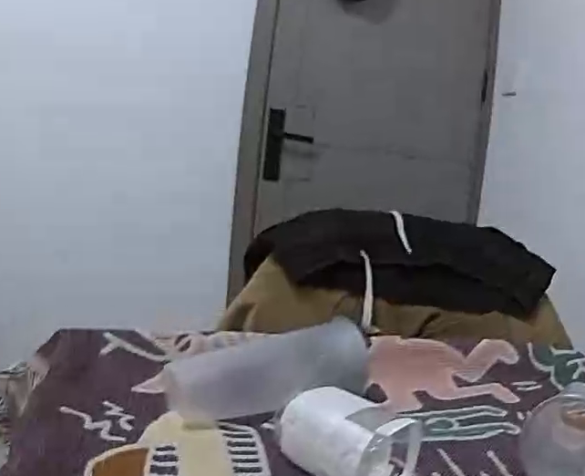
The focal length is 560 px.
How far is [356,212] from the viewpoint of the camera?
941 mm

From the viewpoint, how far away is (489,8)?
1.91 metres

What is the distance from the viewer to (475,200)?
6.625 ft

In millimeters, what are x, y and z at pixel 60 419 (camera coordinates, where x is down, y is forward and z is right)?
(144, 421, -196)

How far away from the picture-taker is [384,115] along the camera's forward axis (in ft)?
6.23

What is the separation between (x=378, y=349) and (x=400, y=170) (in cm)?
138.8

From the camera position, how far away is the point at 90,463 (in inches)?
15.31

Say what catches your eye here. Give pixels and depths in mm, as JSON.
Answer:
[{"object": "white-wrapped cup", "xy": [349, 447], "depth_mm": 368}, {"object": "long frosted tumbler", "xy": [267, 378], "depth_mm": 502}]

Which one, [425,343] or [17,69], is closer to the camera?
[425,343]

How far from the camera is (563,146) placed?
1538 mm

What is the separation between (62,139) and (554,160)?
1.54m

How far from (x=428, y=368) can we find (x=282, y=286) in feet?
0.90

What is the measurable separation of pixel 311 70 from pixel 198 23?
406mm

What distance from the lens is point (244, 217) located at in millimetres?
1853

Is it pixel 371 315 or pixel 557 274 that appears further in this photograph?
pixel 557 274

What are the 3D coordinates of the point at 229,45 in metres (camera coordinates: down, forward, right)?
(-0.632, 1.756, -0.211)

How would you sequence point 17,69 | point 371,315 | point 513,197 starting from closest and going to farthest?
1. point 371,315
2. point 17,69
3. point 513,197

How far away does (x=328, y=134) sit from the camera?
6.122ft
